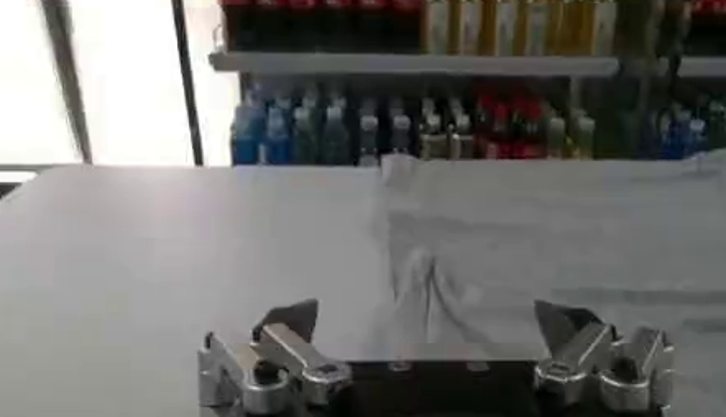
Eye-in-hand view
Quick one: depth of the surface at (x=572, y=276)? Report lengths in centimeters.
32.2 cm
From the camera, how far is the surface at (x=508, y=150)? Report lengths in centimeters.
122.5 cm
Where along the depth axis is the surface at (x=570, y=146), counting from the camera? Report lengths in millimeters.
1242 mm
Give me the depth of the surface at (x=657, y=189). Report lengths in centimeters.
42.2 cm
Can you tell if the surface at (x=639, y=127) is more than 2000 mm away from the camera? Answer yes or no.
no
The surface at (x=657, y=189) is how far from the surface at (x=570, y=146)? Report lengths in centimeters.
86.8 cm
